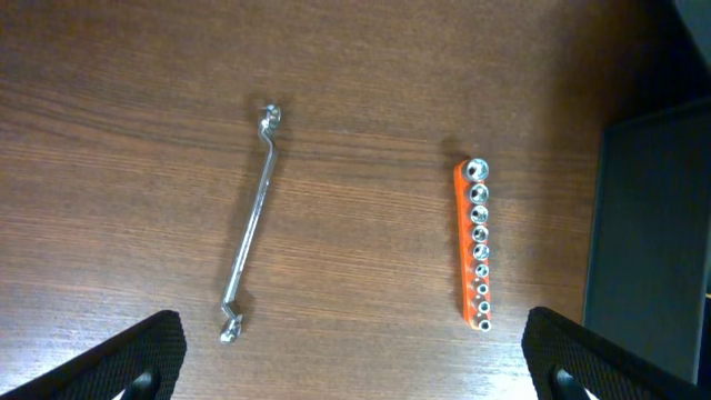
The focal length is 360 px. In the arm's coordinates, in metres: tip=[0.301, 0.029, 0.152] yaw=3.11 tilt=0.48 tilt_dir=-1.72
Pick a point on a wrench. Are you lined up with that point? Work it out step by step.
Wrench: pixel (272, 112)
Going straight down, the gripper lands at: (340, 251)
Gap right in the picture ≈ -0.048 m
Gap up in the picture ≈ 0.097 m
Picture right, in the arm's axes = (cos(yaw), sin(yaw)) = (cos(3.11), sin(3.11)) = (-1.000, 0.032)
Picture up, in the arm's axes = (-sin(yaw), cos(yaw)) = (-0.032, -1.000)
Move = gap right · picture right + gap up · picture up = -0.048 · (-1.000, 0.032) + 0.097 · (-0.032, -1.000) = (0.045, -0.099) m
Goal = tip + move = (0.301, 0.029) + (0.045, -0.099) = (0.346, -0.070) m
Distance to move = √(0.045² + (-0.099)²) = 0.109 m
Lined up (within 0.02 m)? 0.109 ≥ 0.02, so no
